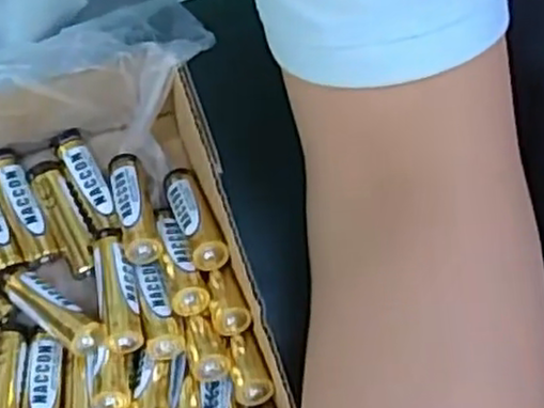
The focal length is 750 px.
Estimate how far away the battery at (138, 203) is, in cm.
28.9
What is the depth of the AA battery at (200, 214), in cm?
28.6
